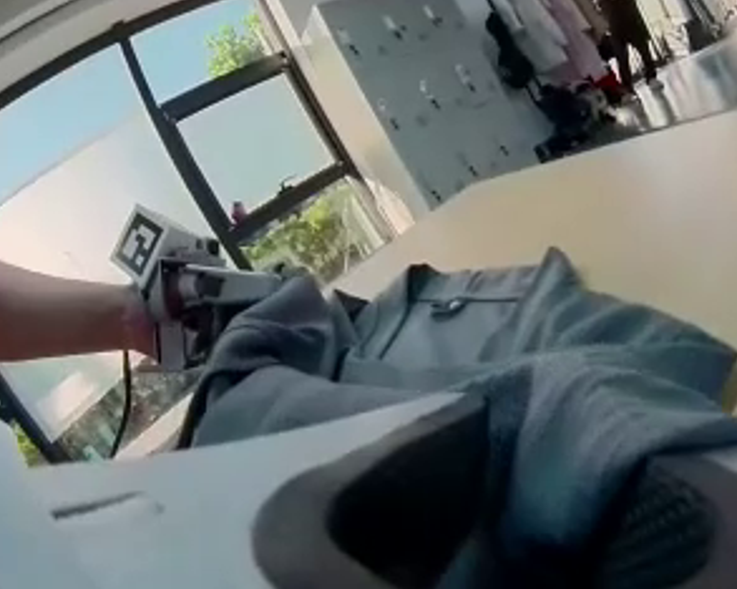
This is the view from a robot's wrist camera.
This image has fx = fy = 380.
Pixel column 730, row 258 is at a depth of 14 cm.
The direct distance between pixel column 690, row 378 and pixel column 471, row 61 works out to 244 cm.
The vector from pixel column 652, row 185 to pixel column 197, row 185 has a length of 250 cm.
